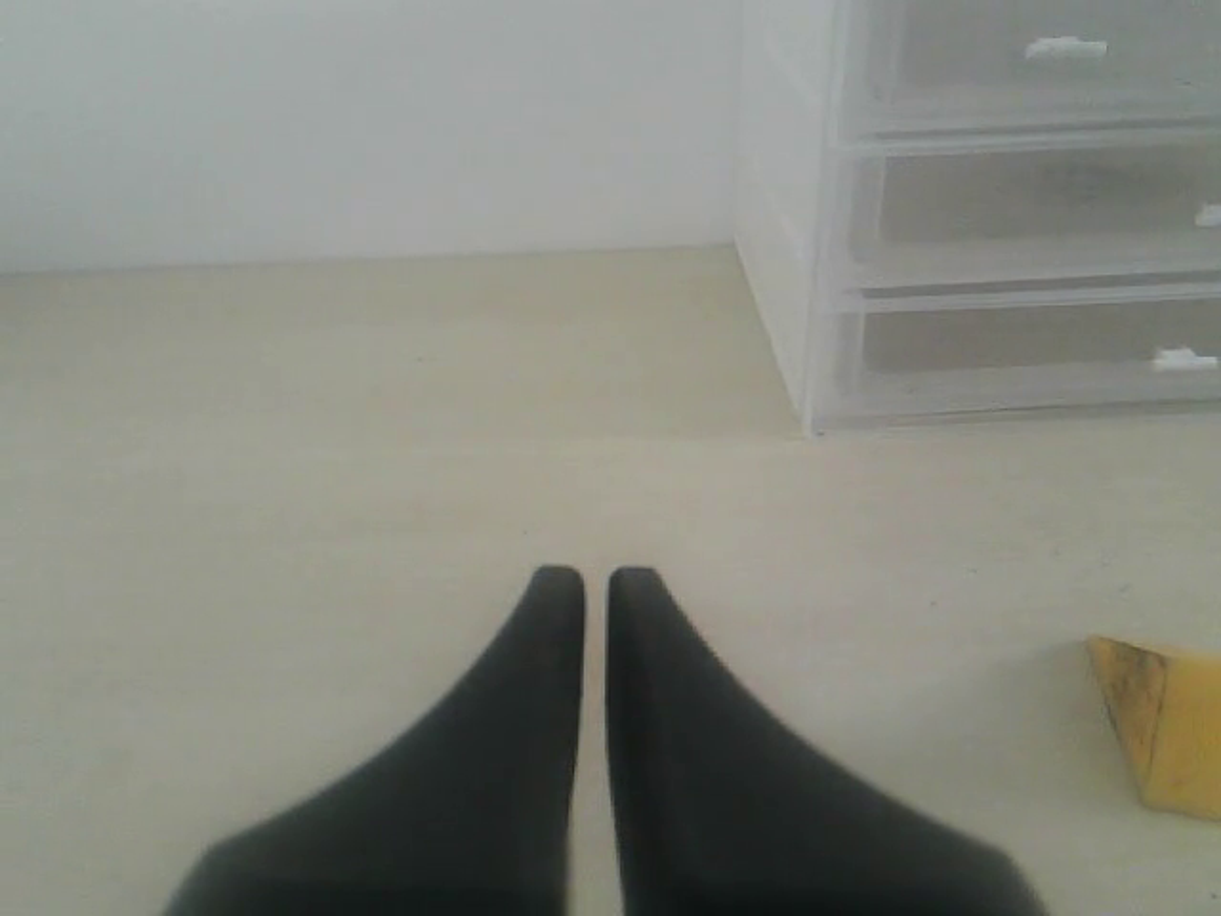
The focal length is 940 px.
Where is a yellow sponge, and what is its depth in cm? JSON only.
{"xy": [1164, 691], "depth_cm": 29.9}
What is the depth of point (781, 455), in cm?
47.2
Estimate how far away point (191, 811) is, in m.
0.320
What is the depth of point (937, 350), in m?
0.468
